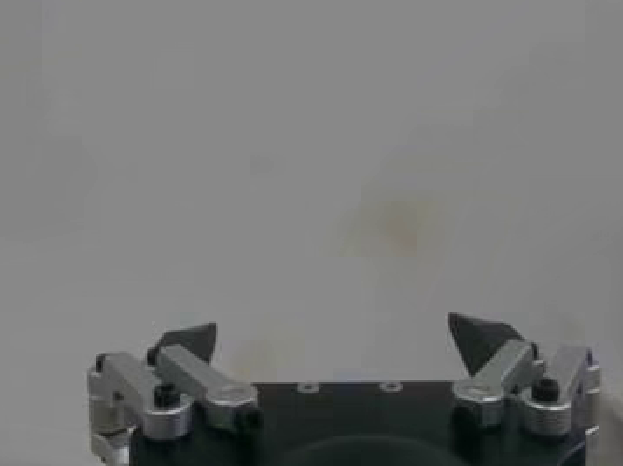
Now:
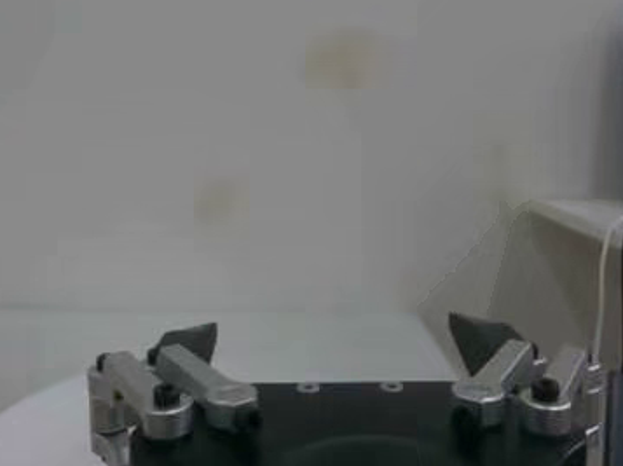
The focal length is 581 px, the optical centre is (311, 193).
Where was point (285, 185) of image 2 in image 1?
[330, 356]
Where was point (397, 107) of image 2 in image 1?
[457, 278]
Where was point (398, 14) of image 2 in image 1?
[463, 180]
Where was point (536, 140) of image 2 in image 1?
[616, 325]
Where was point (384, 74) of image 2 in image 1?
[445, 242]
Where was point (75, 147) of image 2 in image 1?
[112, 298]
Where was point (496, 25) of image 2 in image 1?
[570, 196]
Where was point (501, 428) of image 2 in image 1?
on the gripper
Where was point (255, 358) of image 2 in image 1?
out of view
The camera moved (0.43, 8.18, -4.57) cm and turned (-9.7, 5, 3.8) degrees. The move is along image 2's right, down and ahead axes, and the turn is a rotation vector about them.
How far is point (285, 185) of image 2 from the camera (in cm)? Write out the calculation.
In image 1: (330, 356)
Lens distortion: small
Without the rotation = (330, 356) rotated by (9.7, -5, -3.8) degrees = (287, 254)
Disparity in y = 254 − 185 = 69 px
Pixels from centre = 254 − 193 = 61 px
Depth = (focal length × move down − pixels from centre × move ahead) ÷ disparity = (581 × 8.18 − 61 × (-4.57)) ÷ 69 = (4752.58 − (-278.77)) ÷ 69 = 5031.35 ÷ 69 = 72.9 cm
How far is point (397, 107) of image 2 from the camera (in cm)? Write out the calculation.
In image 1: (457, 278)
Lens distortion: small
Without the rotation = (457, 278) rotated by (9.7, -5, -3.8) degrees = (405, 171)
Disparity in y = 171 − 107 = 64 px
Pixels from centre = 171 − 193 = -22 px
Depth = (focal length × move down − pixels from centre × move ahead) ÷ disparity = (581 × 8.18 − (-22) × (-4.57)) ÷ 64 = (4752.58 − 100.54) ÷ 64 = 4652.04 ÷ 64 = 72.7 cm
